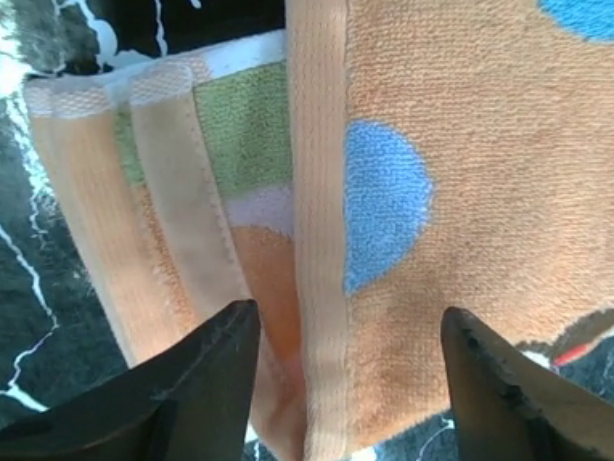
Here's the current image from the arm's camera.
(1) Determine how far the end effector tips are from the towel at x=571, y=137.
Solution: 0.07m in a straight line.
